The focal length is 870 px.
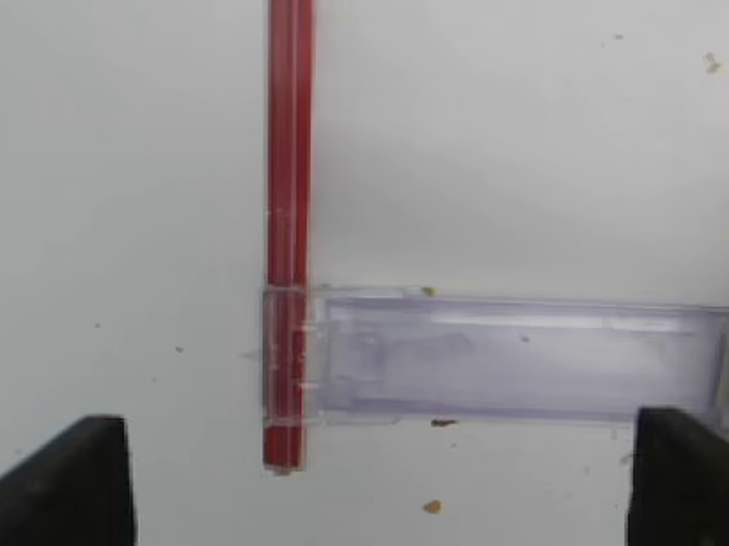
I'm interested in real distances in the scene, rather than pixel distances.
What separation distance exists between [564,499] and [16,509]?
7.33 inches

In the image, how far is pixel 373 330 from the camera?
0.233 meters

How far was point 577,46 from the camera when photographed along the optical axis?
208mm

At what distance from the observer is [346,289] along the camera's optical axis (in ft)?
0.752

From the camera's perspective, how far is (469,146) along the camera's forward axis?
0.216m

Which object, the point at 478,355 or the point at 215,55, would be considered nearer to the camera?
the point at 215,55

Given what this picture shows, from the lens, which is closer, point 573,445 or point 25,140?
point 25,140

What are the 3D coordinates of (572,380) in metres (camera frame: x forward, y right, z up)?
(0.235, 0.056, -0.029)

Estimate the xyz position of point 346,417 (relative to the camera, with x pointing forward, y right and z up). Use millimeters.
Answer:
(241, -5, -40)

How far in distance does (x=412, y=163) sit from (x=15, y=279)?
0.358 ft

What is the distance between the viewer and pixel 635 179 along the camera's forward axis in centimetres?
21.7

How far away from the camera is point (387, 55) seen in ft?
0.690

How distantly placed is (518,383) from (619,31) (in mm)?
94

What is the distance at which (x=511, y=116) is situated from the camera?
213mm

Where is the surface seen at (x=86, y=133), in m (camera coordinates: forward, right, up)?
(0.219, -0.070, 0.035)

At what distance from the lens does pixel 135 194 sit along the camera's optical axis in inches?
8.79

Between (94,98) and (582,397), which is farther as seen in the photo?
(582,397)

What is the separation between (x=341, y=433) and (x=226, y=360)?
38mm

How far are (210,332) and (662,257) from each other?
12.0cm

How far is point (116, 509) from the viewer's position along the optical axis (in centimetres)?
11.4

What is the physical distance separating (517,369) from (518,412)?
0.51 inches
